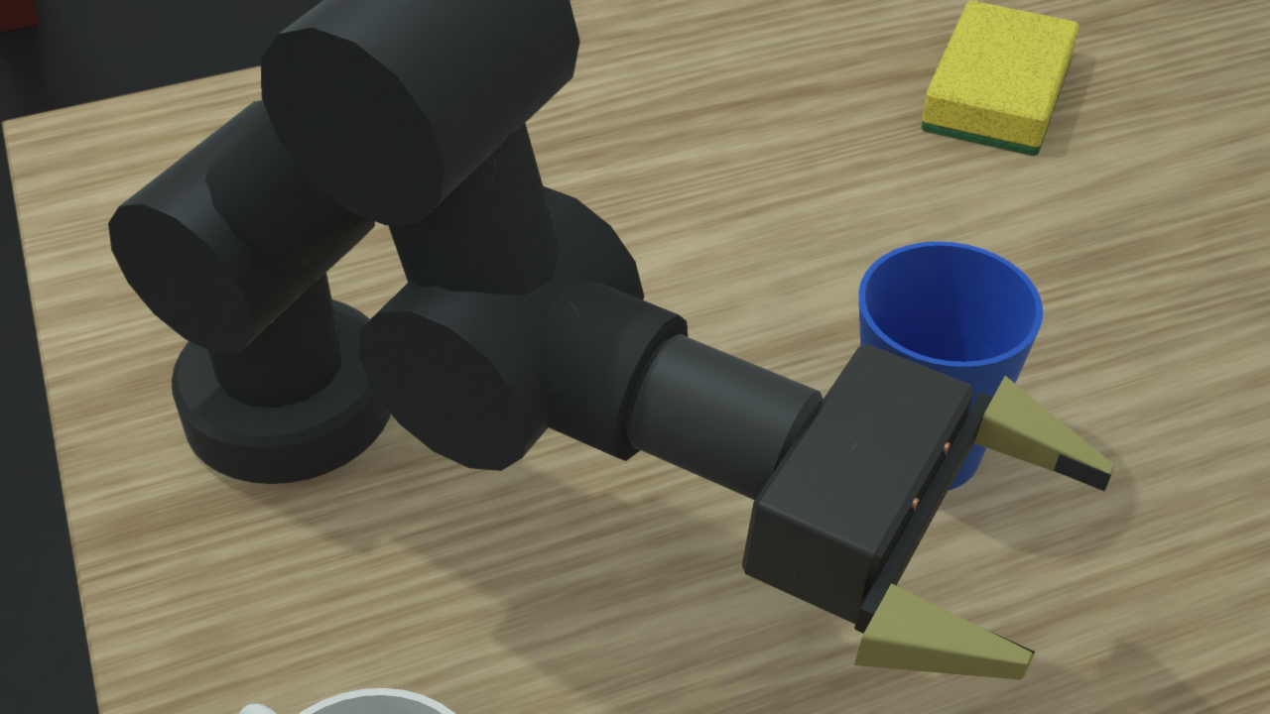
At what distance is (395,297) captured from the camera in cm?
60.9

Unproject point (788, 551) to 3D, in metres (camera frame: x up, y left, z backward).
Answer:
(-0.070, -0.055, -0.558)

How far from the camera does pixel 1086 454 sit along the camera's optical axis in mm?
604

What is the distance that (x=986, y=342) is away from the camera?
0.757m

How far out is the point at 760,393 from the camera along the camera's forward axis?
0.589m

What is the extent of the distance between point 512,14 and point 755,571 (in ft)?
0.733

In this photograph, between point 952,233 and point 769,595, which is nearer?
point 769,595

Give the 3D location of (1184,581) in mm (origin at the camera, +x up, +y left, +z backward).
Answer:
(-105, -258, -724)

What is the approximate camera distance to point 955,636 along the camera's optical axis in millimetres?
531

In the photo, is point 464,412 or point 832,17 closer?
point 464,412

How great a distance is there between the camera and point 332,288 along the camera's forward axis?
0.870m

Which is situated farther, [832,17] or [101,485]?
[832,17]

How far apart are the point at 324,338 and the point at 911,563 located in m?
0.302

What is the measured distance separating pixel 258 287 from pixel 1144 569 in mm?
429

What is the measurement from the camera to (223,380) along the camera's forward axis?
29.74 inches

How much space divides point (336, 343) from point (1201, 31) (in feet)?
2.093

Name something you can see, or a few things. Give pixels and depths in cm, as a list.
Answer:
- sponge (1000,77): 95.9 cm

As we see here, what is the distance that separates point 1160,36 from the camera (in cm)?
104.3
